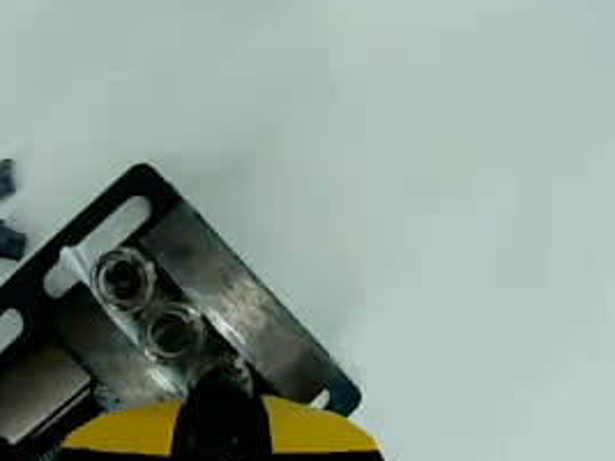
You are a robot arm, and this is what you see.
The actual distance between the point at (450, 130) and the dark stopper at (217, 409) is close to 16.5cm.
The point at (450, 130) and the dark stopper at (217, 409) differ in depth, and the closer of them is the dark stopper at (217, 409).
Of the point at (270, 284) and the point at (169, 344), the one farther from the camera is the point at (270, 284).
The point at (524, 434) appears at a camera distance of 22.0cm.
